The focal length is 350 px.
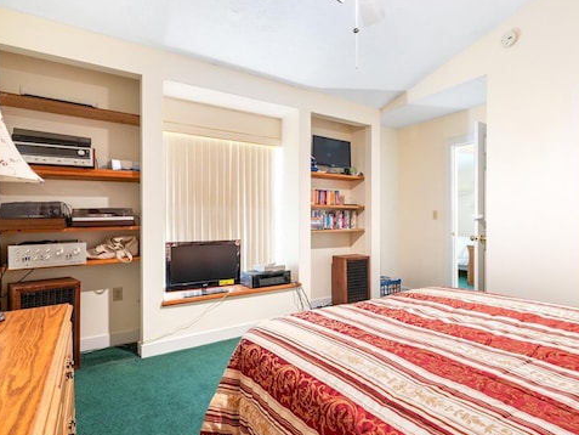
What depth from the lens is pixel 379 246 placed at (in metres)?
4.32

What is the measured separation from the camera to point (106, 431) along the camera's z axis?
1922mm

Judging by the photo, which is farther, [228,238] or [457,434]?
[228,238]

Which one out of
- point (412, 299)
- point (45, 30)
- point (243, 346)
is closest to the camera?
point (243, 346)

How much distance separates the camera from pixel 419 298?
2.00 meters

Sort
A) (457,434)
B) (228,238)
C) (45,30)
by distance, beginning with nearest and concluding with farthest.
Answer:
(457,434) < (45,30) < (228,238)

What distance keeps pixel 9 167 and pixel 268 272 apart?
2678 mm

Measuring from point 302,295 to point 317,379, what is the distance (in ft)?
8.90

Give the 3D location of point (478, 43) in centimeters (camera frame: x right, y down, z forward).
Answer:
(184, -169, 325)

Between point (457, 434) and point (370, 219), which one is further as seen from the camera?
point (370, 219)

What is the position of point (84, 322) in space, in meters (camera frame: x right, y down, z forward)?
(-1.67, 0.86, 3.02)

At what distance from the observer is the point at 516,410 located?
0.83 meters

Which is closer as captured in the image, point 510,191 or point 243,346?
point 243,346

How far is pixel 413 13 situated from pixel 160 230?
2787mm

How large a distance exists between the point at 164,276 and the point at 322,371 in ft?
7.63

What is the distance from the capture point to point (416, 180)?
4.82 meters

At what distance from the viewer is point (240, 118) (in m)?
3.75

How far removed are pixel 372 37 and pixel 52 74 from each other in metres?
2.63

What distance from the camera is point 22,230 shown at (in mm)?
2510

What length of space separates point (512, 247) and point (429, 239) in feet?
5.23

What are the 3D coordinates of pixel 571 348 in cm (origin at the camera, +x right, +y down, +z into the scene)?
(102, 47, 119)

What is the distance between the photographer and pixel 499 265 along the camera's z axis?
3128mm

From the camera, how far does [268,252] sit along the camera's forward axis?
3987 mm
